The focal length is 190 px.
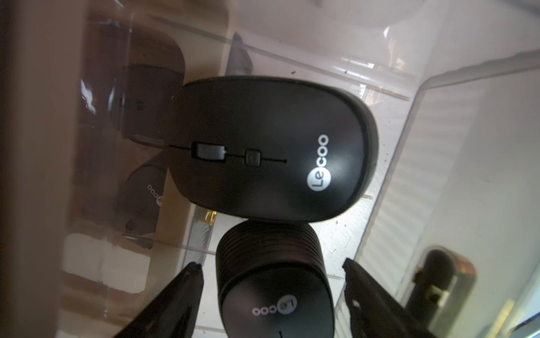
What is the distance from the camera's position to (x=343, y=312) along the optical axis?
0.218 meters

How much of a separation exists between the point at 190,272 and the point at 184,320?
1.8 cm

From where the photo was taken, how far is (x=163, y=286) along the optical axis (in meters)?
0.140

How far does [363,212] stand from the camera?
201mm

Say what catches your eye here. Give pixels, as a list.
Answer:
- crosswise mouse (271,146)

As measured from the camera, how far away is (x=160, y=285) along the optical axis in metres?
0.140

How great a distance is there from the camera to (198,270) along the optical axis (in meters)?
0.096

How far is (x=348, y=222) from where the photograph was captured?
20.3 cm

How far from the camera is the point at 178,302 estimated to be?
7.5cm

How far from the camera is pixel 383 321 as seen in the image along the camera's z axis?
0.214 feet

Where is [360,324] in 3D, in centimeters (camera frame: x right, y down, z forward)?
(3.9, 6.4, 8.1)

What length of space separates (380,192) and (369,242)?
5.4 centimetres

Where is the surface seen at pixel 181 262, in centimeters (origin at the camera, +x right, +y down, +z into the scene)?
(-6.7, 6.8, 14.2)
